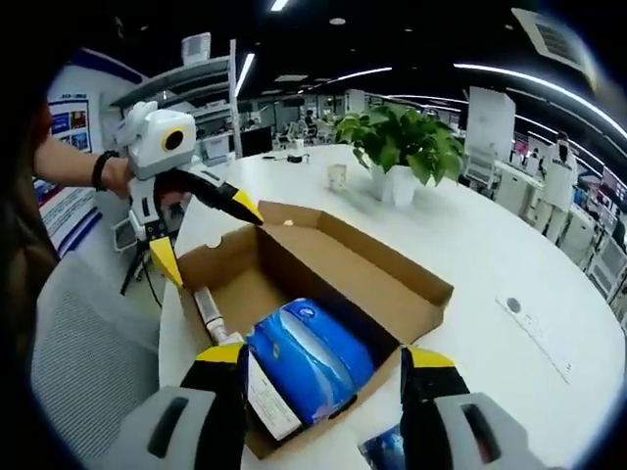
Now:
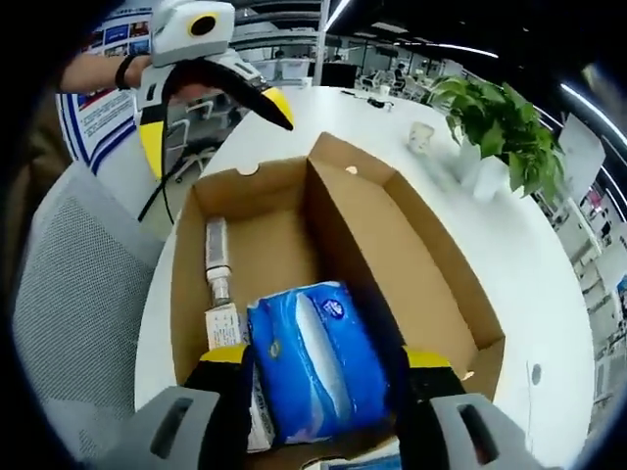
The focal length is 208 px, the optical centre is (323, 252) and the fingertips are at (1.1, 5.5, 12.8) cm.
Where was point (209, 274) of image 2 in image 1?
[208, 327]
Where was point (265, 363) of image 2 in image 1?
[271, 365]
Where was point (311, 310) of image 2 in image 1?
[291, 318]
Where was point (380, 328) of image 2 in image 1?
[343, 311]
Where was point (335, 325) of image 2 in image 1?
[312, 321]
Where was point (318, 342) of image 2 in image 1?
[304, 335]
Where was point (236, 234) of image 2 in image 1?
[218, 296]
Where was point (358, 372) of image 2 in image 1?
[342, 346]
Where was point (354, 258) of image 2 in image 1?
[311, 280]
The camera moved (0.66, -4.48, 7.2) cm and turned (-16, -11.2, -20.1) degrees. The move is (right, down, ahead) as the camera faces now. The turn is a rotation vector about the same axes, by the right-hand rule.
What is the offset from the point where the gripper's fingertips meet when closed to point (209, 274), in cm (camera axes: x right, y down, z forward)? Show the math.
Match in image 1: (208, 327)
Lens distortion: too large to triangulate
Depth by eye ≈ 20.1 cm
Right of the camera ≈ -12.5 cm
Down from the camera ≈ 2.4 cm
Offset = (right, down, depth) − fingertips = (-12.5, 2.4, 20.1) − (1.1, 5.5, 12.8) = (-13.6, -3.1, 7.3) cm
Between the fingers? no
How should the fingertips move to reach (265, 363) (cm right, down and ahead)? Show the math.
Match in image 1: (271, 365)
Lens distortion: large, but it has little effect on this depth
With the camera's turn undone = (271, 365) rotated by (16, 11.2, 20.1) degrees = (293, 282)
Disparity in y = 282 − 363 = -81 px
Pixels from centre = 282 − 252 = 30 px
Depth = (focal length × move down − pixels from centre × move ahead) ÷ disparity = (208 × (-4.48) − 30 × 7.2) ÷ (-81) = (-931.84 − 216) ÷ (-81) = -1147.84 ÷ (-81) = 14.2 cm
Right of the camera ≈ -4.6 cm
Down from the camera ≈ 8.8 cm
Offset = (right, down, depth) − fingertips = (-4.6, 8.8, 14.2) − (1.1, 5.5, 12.8) = (-5.7, 3.3, 1.4) cm
Between the fingers? no
